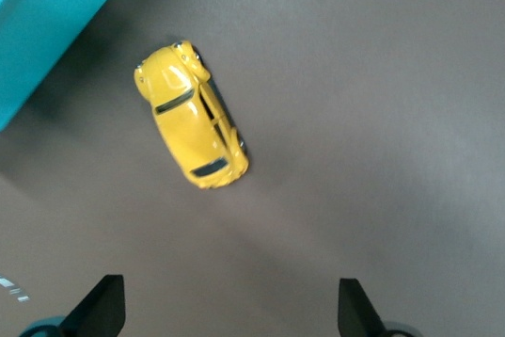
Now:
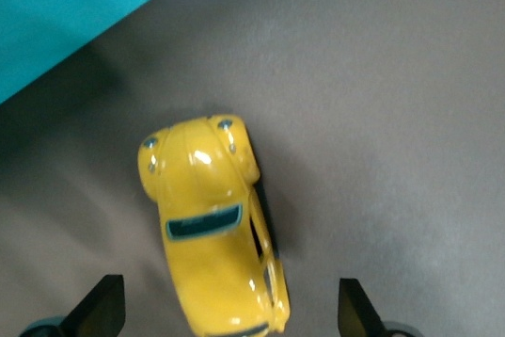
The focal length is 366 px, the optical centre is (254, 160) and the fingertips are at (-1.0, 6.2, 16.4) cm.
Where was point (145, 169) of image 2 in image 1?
[138, 81]
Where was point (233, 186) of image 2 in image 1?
[188, 79]
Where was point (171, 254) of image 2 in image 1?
[159, 122]
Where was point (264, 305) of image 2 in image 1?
[220, 148]
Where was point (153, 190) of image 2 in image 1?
[146, 93]
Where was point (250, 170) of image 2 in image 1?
[199, 70]
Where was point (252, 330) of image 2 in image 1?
[216, 161]
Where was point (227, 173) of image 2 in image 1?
[182, 72]
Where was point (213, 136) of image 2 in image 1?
[172, 53]
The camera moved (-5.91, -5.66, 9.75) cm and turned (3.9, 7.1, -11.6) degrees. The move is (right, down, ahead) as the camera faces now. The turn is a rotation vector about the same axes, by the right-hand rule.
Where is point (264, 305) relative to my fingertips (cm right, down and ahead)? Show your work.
Same point in image 1: (220, 148)
Lens distortion: small
With the camera's turn undone = (220, 148) rotated by (-3.9, -7.1, 11.6) degrees = (174, 161)
Shift in y = 161 - 305 = -144 px
Pixels from centre = 161 - 160 = 1 px
Depth = (focal length · move down - pixels from centre · move ahead) / shift = (366 · (-5.66) - 1 · 9.75) / (-144) = (-2071.56 - 9.75) / (-144) = -2081.31 / (-144) = 14.5 cm
Right of the camera = (x - centre x) · depth / focal length = (264 - 254) · 14.5 / 366 = 0.4 cm
Down from the camera = (y - centre y) · depth / focal length = (305 - 160) · 14.5 / 366 = 5.7 cm
From the fingertips = (right, down, depth) - fingertips = (0.4, 5.7, 14.5) - (-1.0, 6.2, 16.4) = (1.4, -0.5, -1.9) cm
Would closing now pinch that exact spot? yes
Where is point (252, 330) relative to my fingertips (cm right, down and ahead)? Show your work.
Same point in image 1: (216, 161)
Lens distortion: small
With the camera's turn undone = (216, 161) rotated by (-3.9, -7.1, 11.6) degrees = (168, 174)
Shift in y = 174 - 330 = -156 px
Pixels from centre = 174 - 160 = 14 px
Depth = (focal length · move down - pixels from centre · move ahead) / shift = (366 · (-5.66) - 14 · 9.75) / (-156) = (-2071.56 - 136.5) / (-156) = -2208.06 / (-156) = 14.2 cm
Right of the camera = (x - centre x) · depth / focal length = (252 - 254) · 14.2 / 366 = -0.1 cm
Down from the camera = (y - centre y) · depth / focal length = (330 - 160) · 14.2 / 366 = 6.6 cm
From the fingertips = (right, down, depth) - fingertips = (-0.1, 6.6, 14.2) - (-1.0, 6.2, 16.4) = (0.9, 0.4, -2.2) cm
Would closing now pinch that exact spot? yes
